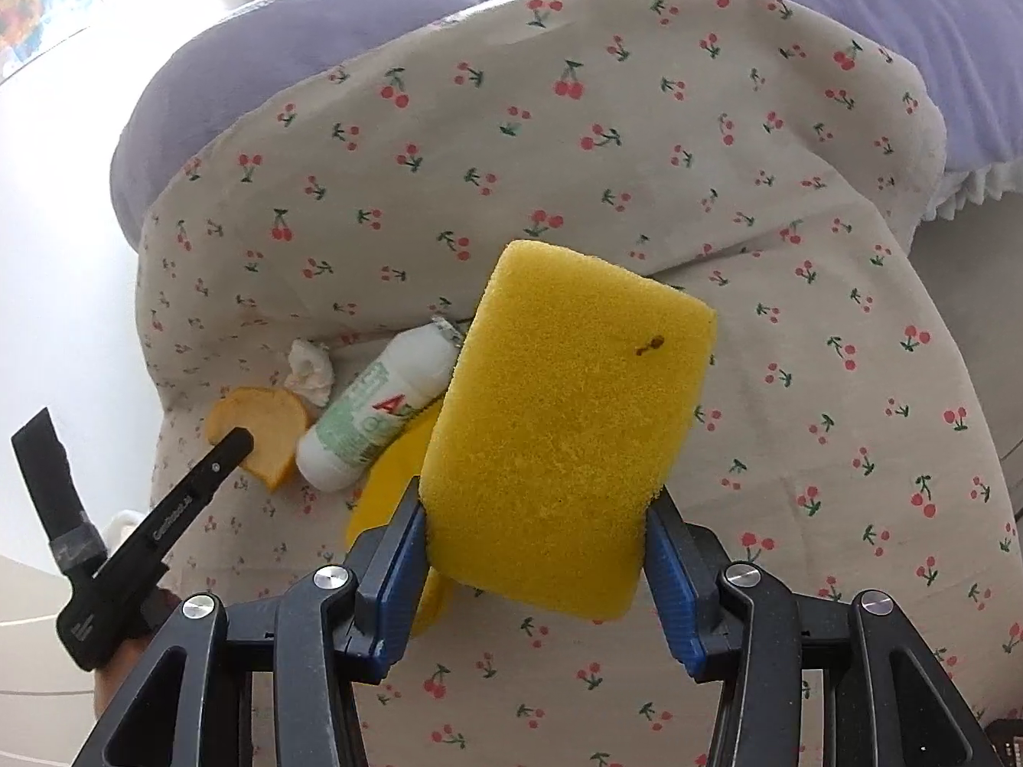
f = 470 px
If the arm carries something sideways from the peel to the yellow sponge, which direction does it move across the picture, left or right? right
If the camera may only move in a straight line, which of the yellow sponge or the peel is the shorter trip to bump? the yellow sponge
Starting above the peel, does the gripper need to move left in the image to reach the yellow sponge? no
